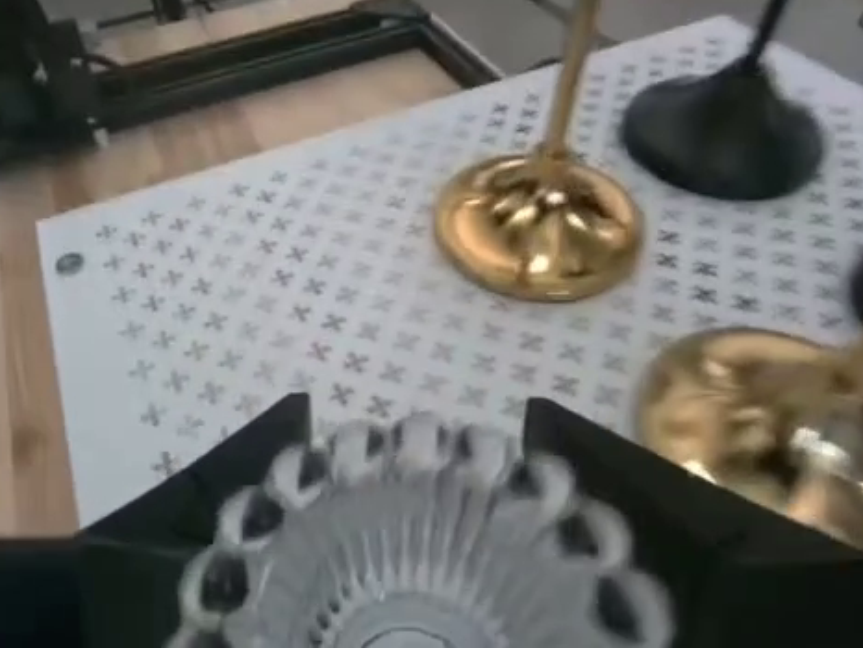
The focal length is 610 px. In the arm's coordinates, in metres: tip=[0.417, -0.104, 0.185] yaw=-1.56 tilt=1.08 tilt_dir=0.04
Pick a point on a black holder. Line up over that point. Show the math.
Black holder: pixel (713, 130)
Spot straight below the gripper: (417, 517)
Gap right in the picture ≈ 0.108 m
Gap up in the picture ≈ 0.126 m
Picture right, in the arm's axes = (cos(yaw), sin(yaw)) = (cos(-1.56), sin(-1.56)) = (0.011, -1.000)
Picture up, in the arm's axes = (-sin(yaw), cos(yaw)) = (1.000, 0.011)
Move = gap right × picture right + gap up × picture up = 0.108 × (0.011, -1.000) + 0.126 × (1.000, 0.011) = (0.127, -0.107) m
New position = tip + move = (0.417, -0.104) + (0.127, -0.107) = (0.544, -0.211) m
Distance to move = √(0.127² + (-0.107)²) = 0.166 m
Lined up to begin with (within 0.02 m)? 0.166 ≥ 0.02, so no
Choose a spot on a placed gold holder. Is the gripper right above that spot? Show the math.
Placed gold holder: pixel (771, 415)
Spot straight below the gripper: (417, 517)
Gap right in the picture ≈ 0.079 m
Gap up in the picture ≈ 0.014 m
Picture right, in the arm's axes = (cos(yaw), sin(yaw)) = (cos(-1.56), sin(-1.56)) = (0.011, -1.000)
Picture up, in the arm's axes = (-sin(yaw), cos(yaw)) = (1.000, 0.011)
Move = gap right × picture right + gap up × picture up = 0.079 × (0.011, -1.000) + 0.014 × (1.000, 0.011) = (0.015, -0.079) m
New position = tip + move = (0.417, -0.104) + (0.015, -0.079) = (0.432, -0.183) m
Distance to move = √(0.015² + (-0.079)²) = 0.080 m
Lined up (within 0.02 m)? 0.080 ≥ 0.02, so no
